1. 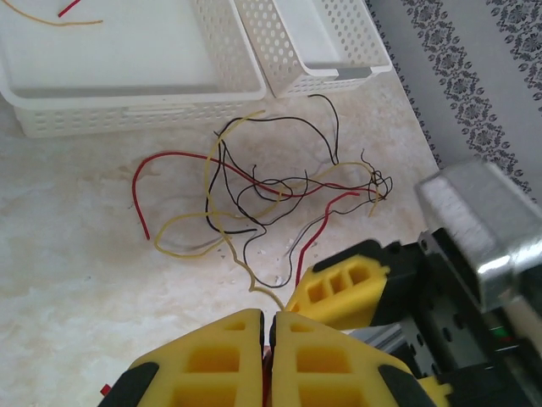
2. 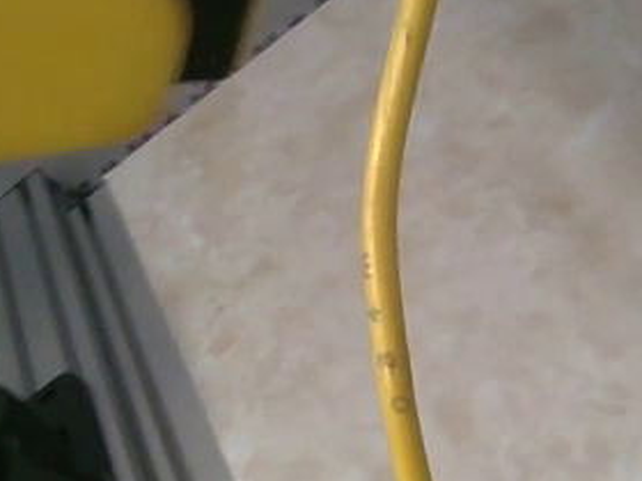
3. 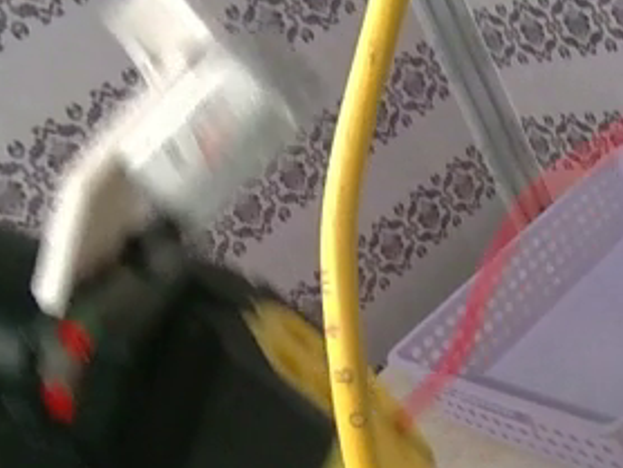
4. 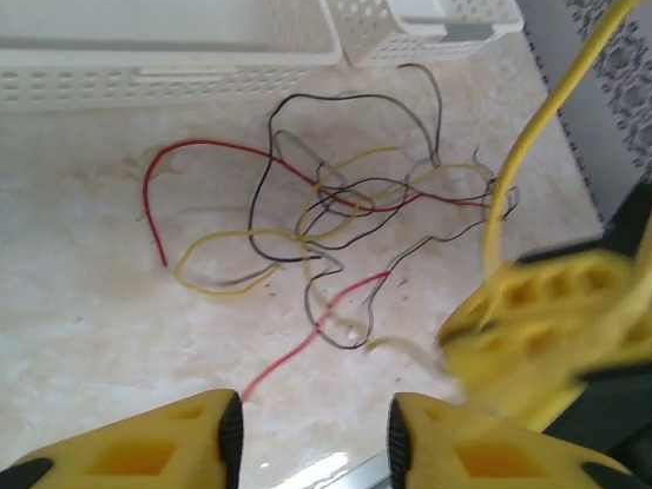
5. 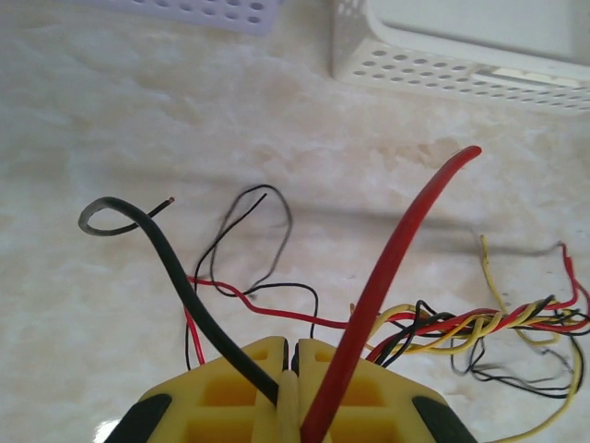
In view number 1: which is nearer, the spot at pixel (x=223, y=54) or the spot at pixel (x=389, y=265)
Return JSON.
{"estimate": "spot at pixel (x=389, y=265)"}

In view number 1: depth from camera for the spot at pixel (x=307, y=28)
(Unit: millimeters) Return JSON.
{"estimate_mm": 599}

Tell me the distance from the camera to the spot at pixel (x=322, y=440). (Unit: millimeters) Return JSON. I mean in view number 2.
{"estimate_mm": 398}

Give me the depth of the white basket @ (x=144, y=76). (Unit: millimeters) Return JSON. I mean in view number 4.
{"estimate_mm": 306}

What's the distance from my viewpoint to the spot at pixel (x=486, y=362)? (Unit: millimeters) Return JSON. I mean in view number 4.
{"estimate_mm": 140}

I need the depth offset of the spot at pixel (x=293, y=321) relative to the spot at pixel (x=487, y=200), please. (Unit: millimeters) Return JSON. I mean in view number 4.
{"estimate_mm": -168}

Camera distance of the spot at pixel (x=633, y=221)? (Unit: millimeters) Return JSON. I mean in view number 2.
{"estimate_mm": 380}

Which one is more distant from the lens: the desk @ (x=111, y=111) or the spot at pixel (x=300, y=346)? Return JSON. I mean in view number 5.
{"estimate": "desk @ (x=111, y=111)"}

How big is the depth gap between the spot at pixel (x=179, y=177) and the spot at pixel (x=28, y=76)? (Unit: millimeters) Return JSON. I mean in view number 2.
{"estimate_mm": 494}

